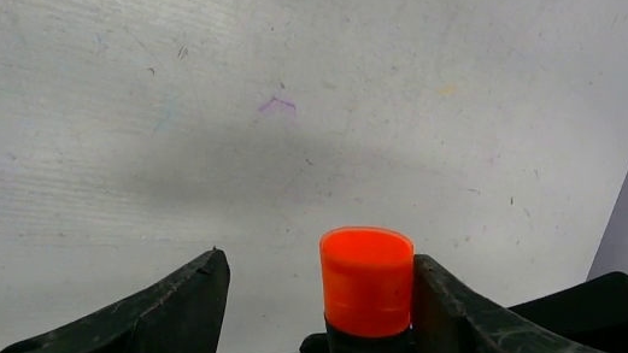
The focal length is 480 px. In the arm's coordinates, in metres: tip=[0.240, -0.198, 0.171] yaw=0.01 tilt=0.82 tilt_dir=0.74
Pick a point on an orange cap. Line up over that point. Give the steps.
Orange cap: pixel (364, 260)
Where the gripper would land: (316, 263)
Offset right in the picture ≈ 0.007 m
Offset up in the picture ≈ 0.005 m
Picture right, in the arm's axes = (cos(yaw), sin(yaw)) = (cos(0.01), sin(0.01)) = (1.000, 0.010)
Picture up, in the arm's axes = (-sin(yaw), cos(yaw)) = (-0.010, 1.000)
Move = offset right × picture right + offset up × picture up = 0.007 × (1.000, 0.010) + 0.005 × (-0.010, 1.000) = (0.007, 0.005) m
New position = tip + move = (0.240, -0.198) + (0.007, 0.005) = (0.247, -0.193) m
Length of the move = √(0.007² + 0.005²) = 0.009 m
Lined up already (within 0.02 m)? 0.009 < 0.02, so yes
